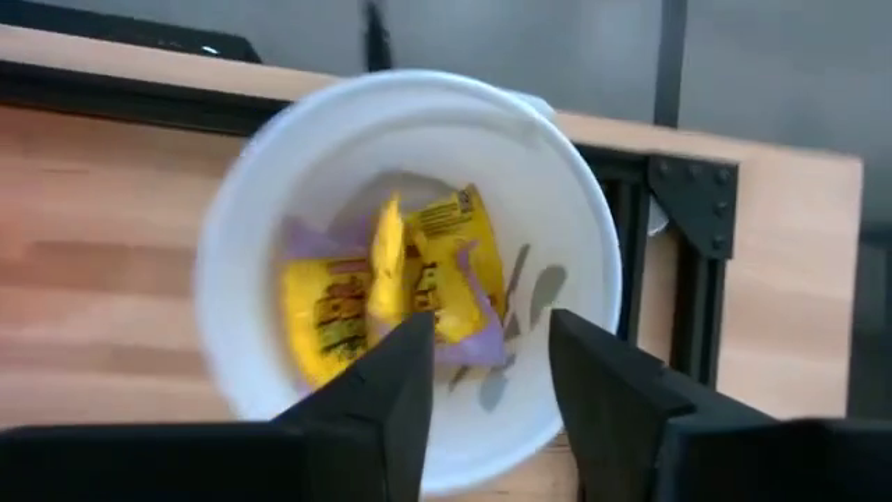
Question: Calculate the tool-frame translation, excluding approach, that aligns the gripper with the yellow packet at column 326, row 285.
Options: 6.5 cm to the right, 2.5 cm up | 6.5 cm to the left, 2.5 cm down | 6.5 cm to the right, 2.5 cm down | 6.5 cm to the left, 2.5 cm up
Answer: 6.5 cm to the left, 2.5 cm down

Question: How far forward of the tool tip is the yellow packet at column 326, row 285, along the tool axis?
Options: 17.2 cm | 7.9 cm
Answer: 7.9 cm

